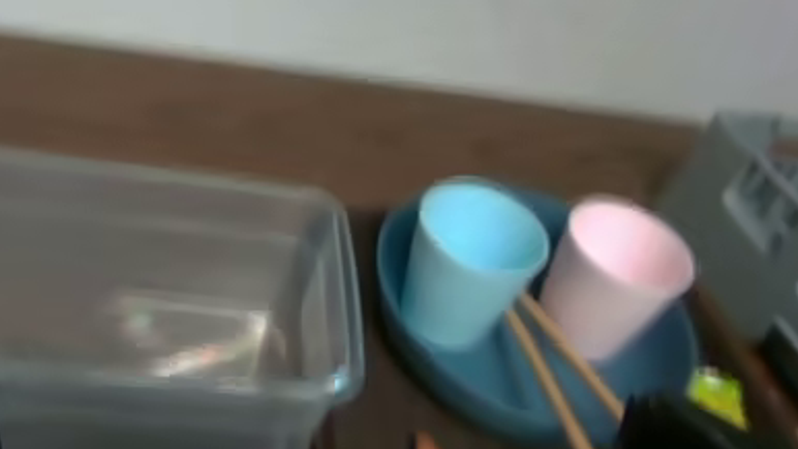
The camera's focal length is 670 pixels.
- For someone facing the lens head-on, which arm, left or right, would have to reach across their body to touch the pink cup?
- Right.
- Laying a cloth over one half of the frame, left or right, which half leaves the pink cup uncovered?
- Left.
